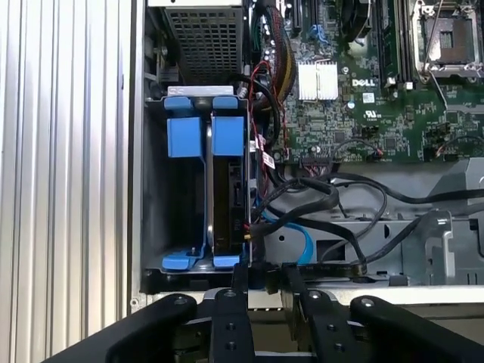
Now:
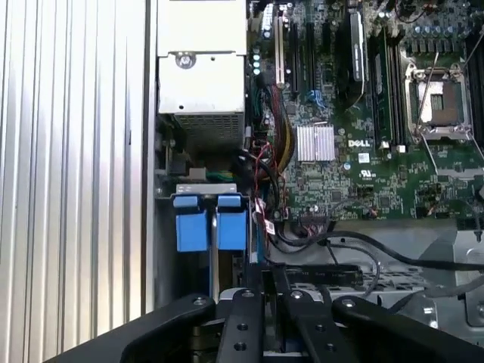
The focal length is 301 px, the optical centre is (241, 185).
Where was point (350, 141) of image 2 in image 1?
[354, 81]
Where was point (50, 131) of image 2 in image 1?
[38, 73]
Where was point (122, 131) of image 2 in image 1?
[114, 72]
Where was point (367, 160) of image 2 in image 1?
[372, 100]
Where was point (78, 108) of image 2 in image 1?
[68, 49]
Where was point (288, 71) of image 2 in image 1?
[289, 5]
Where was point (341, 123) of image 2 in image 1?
[345, 61]
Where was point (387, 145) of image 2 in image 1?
[393, 81]
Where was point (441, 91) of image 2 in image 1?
[450, 29]
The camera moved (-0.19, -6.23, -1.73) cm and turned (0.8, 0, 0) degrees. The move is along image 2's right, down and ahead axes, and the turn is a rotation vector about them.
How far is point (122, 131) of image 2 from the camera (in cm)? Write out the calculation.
Match in image 1: (114, 72)
Lens distortion: small
Without the rotation = (114, 72) rotated by (-0.8, 0, 0) degrees = (115, 77)
Parallax in y = 77 - 131 = -54 px
Pixels from centre = 77 - 185 = -108 px
Depth = (focal length * move down - pixels from centre * move ahead) / parallax = (301 * (-6.23) - (-108) * (-1.73)) / (-54) = (-1875.23 - 186.84) / (-54) = -2062.07 / (-54) = 38.2 cm
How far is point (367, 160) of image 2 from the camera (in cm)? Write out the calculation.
Match in image 1: (372, 100)
Lens distortion: small
Without the rotation = (372, 100) rotated by (-0.8, 0, 0) degrees = (371, 105)
Parallax in y = 105 - 160 = -55 px
Pixels from centre = 105 - 185 = -80 px
Depth = (focal length * move down - pixels from centre * move ahead) / parallax = (301 * (-6.23) - (-80) * (-1.73)) / (-55) = (-1875.23 - 138.4) / (-55) = -2013.63 / (-55) = 36.6 cm
